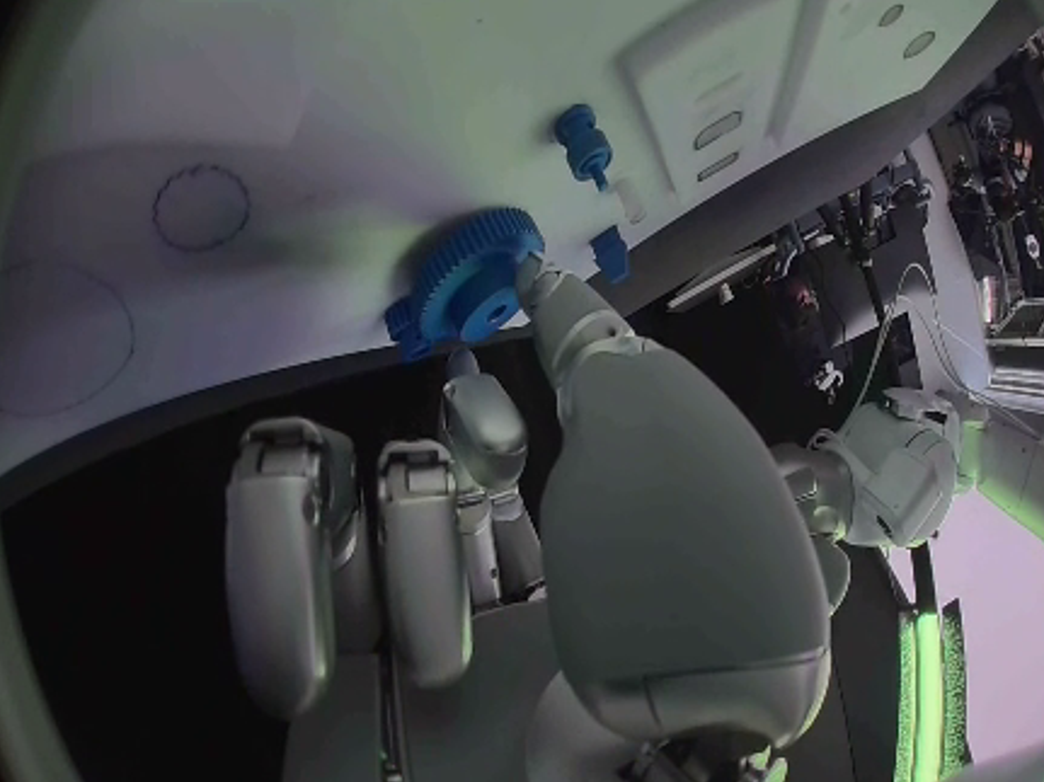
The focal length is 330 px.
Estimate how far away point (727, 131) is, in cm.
11.9
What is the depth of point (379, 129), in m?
0.060
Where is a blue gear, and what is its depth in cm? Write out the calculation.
Pixel: (463, 289)
Endpoints: (403, 351), (532, 223)
Span in the image = √((532 − 403)² + (351 − 223)²) = 182 px
True span ≈ 7.6 cm
Distance = focal length × true span / span in the image = 330 × 7.6 / 182 = 13.8 cm
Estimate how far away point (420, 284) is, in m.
0.123
